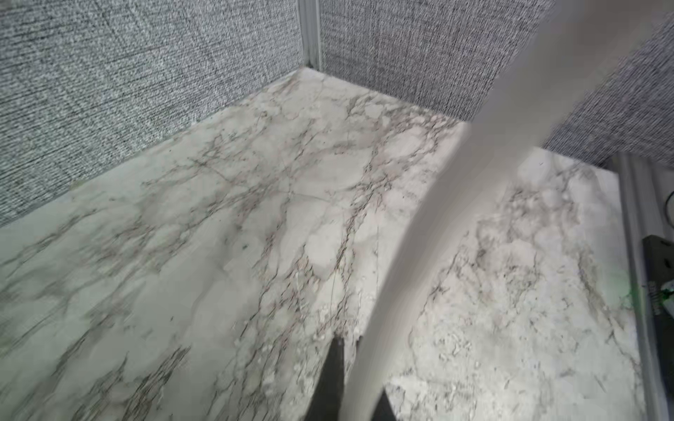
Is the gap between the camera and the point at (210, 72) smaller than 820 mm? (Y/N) Y
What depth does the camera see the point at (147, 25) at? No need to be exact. 367 mm
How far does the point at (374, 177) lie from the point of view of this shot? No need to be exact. 375 mm
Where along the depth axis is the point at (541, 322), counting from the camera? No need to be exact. 252 mm
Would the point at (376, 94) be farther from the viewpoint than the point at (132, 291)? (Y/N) Y
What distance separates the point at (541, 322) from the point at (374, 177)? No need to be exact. 262 mm
